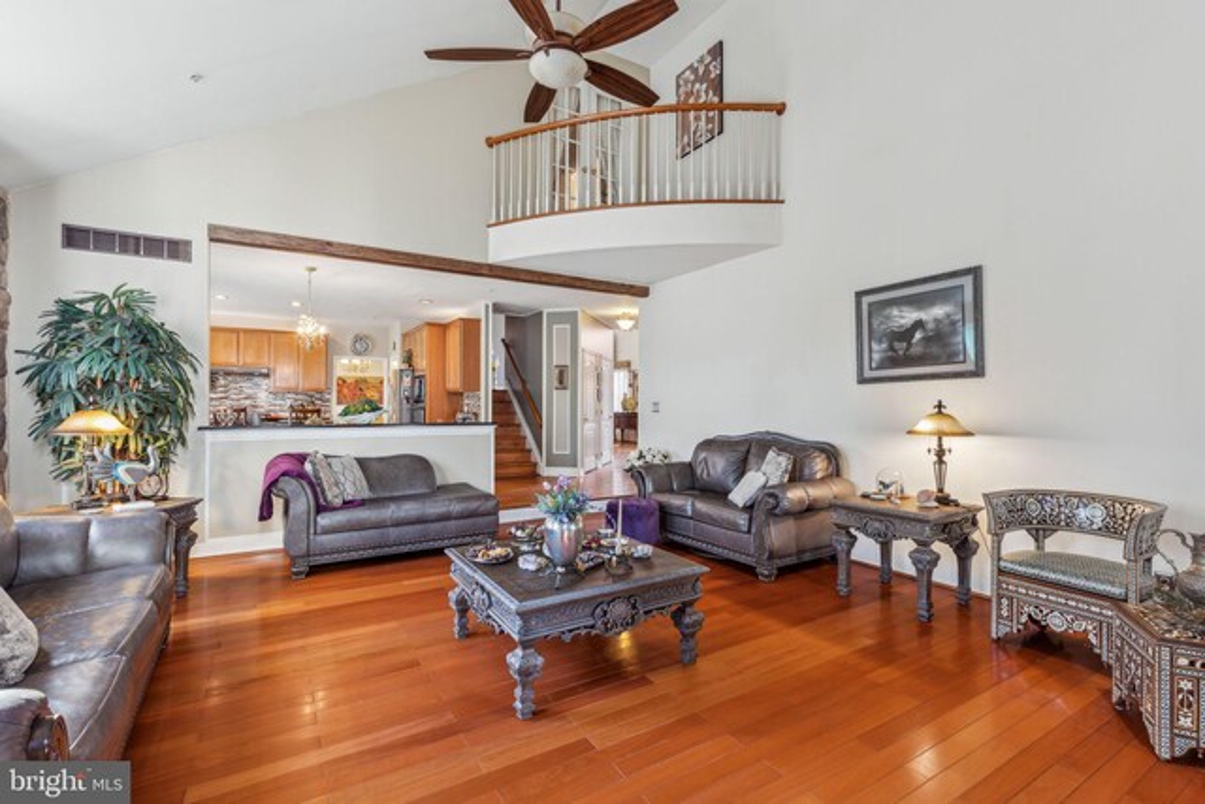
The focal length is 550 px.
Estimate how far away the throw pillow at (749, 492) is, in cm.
426.2
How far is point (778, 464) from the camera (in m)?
4.395
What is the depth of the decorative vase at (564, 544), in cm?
261.7
